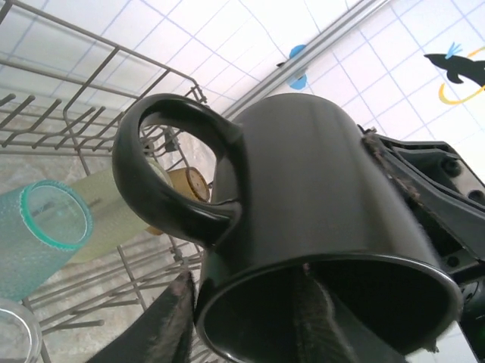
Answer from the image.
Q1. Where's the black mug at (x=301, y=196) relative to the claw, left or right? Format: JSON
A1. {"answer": "right"}

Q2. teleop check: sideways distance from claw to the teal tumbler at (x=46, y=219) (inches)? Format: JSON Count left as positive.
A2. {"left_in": 5.1}

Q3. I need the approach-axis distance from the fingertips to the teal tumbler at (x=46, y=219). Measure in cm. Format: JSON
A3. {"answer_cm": 8.8}

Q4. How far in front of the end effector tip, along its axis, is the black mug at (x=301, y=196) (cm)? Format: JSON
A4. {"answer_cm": 0.6}

